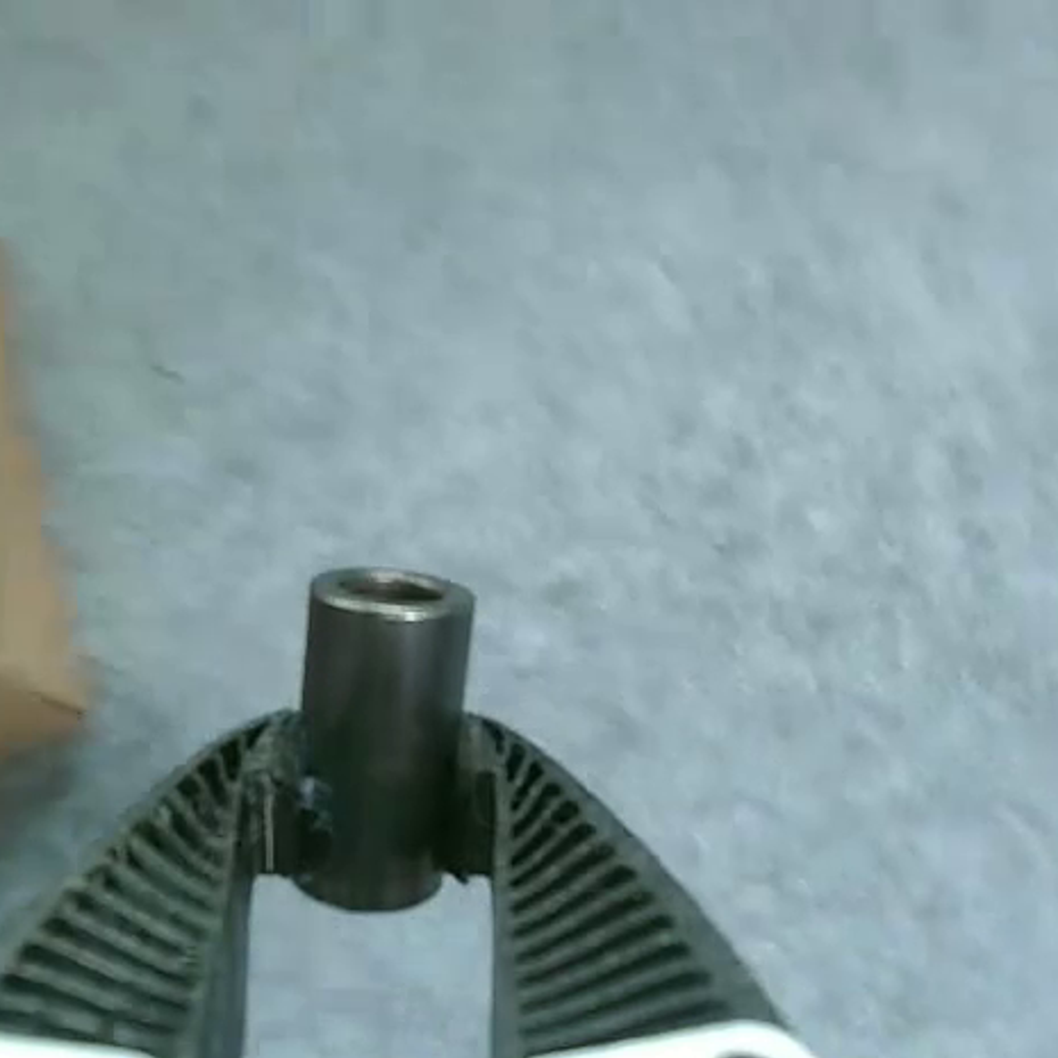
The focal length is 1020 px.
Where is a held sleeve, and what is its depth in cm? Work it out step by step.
Location: (387, 670)
Edge pixels: (359, 911), (395, 569)
Size in the image = √((395 - 359)² + (911 - 569)²) = 344 px
Real size ≈ 4.0 cm
Depth = focal length · real size / size in the image = 1020 · 4.0 / 344 = 11.9 cm
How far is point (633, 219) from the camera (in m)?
0.271
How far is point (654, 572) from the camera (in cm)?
23.8
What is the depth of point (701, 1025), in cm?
7.9
